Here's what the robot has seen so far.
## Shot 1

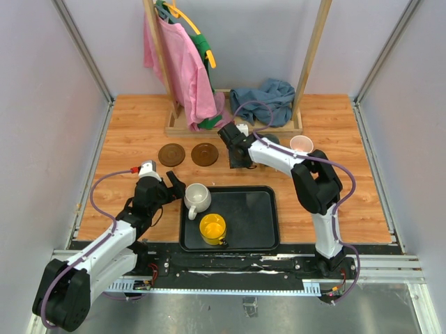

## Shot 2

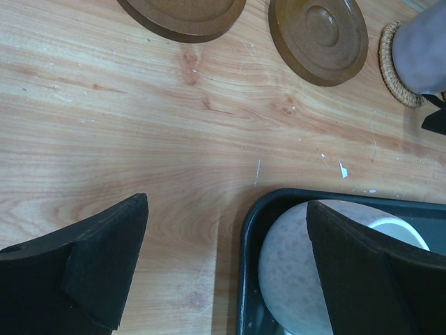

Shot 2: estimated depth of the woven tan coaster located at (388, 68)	28.7 centimetres
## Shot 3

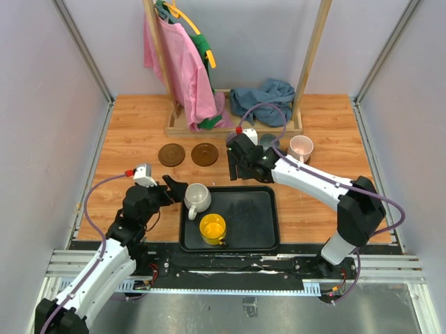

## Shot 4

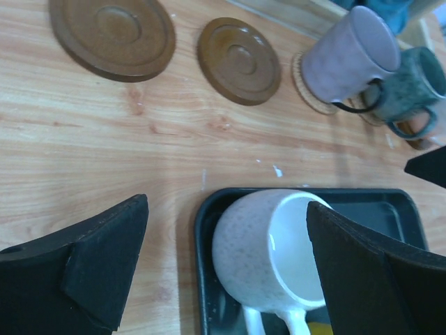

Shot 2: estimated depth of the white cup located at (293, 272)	15.1 centimetres
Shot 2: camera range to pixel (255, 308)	20.6 centimetres
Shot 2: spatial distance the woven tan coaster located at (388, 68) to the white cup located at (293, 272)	25.3 centimetres
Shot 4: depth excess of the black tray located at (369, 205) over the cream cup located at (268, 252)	20.2 centimetres
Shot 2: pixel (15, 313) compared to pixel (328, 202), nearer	Pixel (15, 313)
